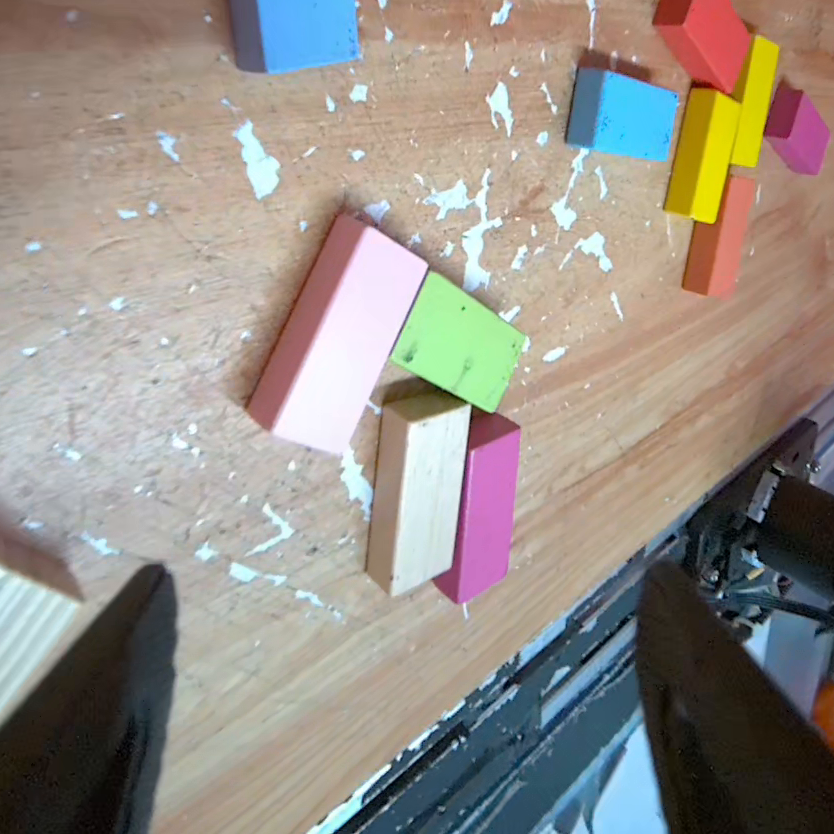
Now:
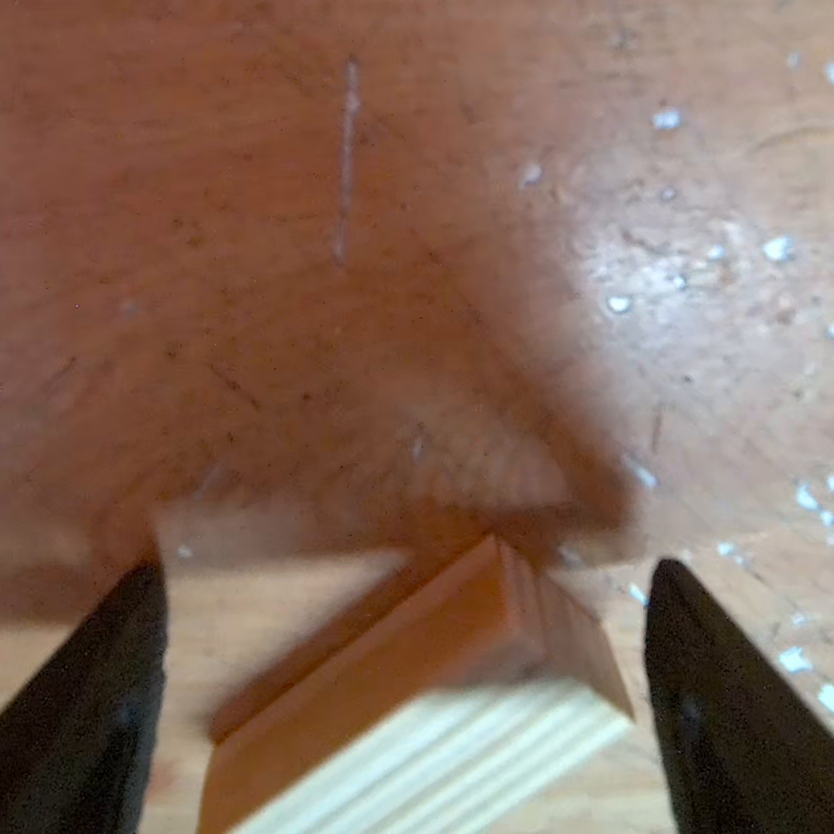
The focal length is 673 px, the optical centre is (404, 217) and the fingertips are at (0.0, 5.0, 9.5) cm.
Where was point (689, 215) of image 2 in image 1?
[60, 294]
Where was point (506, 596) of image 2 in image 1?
out of view
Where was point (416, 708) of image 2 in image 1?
out of view
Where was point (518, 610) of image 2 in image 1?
out of view
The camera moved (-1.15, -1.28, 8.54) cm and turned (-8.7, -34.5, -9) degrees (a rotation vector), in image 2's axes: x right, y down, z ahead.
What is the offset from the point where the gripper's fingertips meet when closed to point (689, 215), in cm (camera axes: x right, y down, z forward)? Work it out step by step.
In image 1: (60, 294)
Lens distortion: small
Corrected for the turn = (60, 294) rotated by (8.7, 34.5, 9) degrees = (492, 168)
Disparity in x = 492 - 689 = -197 px
Pixels from centre = 492 - 404 = 88 px
Depth = (focal length × move right - pixels from centre × move ahead) / disparity = (673 × (-1.15) - 88 × 8.54) / (-197) = (-773.95 - 751.52) / (-197) = -1525.47 / (-197) = 7.7 cm
Right of the camera = (x - centre x) × depth / focal length = (689 - 404) × 7.7 / 673 = 3.3 cm
Down from the camera = (y - centre y) × depth / focal length = (215 - 217) × 7.7 / 673 = 0.0 cm
From the fingertips = (right, down, depth) - fingertips = (3.3, 0.0, 7.7) - (0.0, 5.0, 9.5) = (3.3, -5.0, -1.8) cm
If I closed now, would that point be between the fingertips? no
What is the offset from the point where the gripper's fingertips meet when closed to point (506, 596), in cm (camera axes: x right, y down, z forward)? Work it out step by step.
In image 1: out of view, so can't triangulate
Depth ≈ 8.7 cm
Right of the camera ≈ 1.3 cm
Down from the camera ≈ 4.6 cm
From the fingertips = (right, down, depth) - fingertips = (1.3, 4.6, 8.7) - (0.0, 5.0, 9.5) = (1.3, -0.4, -0.8) cm
If I closed now, would that point be between the fingertips? yes
